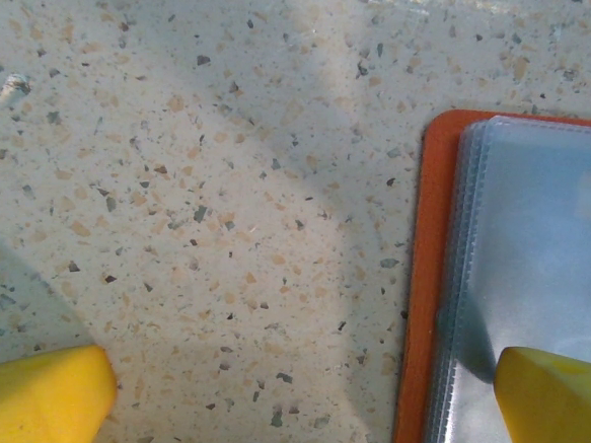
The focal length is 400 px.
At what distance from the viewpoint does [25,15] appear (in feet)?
0.278

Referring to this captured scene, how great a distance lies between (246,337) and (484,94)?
0.084 meters

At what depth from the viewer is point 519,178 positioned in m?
0.094

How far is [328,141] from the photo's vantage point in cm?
9.5

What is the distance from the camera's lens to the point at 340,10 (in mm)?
93

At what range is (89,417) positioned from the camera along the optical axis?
0.087 meters

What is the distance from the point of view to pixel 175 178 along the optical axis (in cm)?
9.1

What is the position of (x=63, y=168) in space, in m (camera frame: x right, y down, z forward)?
(-0.052, -0.012, 0.088)

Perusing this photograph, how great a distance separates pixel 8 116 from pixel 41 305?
43 mm

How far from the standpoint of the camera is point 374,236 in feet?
0.321

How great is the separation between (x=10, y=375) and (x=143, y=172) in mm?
47

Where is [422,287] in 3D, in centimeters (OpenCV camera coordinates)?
(3.2, 1.7, 9.9)

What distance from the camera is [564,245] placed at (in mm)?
96

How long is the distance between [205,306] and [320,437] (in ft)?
0.147

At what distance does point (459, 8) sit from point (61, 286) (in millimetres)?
116

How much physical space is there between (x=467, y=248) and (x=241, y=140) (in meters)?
0.060

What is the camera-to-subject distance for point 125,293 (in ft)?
0.299

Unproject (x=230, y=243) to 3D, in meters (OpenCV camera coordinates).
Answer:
(-0.015, 0.005, 0.093)
